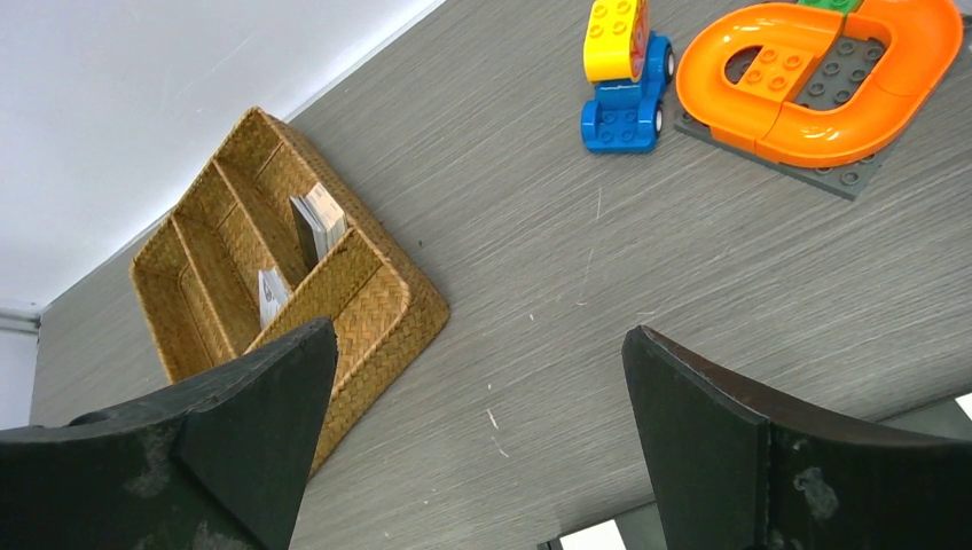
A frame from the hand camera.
Q1. To push the toy car at (625,69) closer to the orange track at (820,80), which way in the camera image should the gripper shove it, right or left?
A1. right

Q2. In which direction, leftward or rightward from the camera, would a sideways sweep of the toy car at (625,69) bring it into contact with the orange track at (820,80)?
A2. rightward

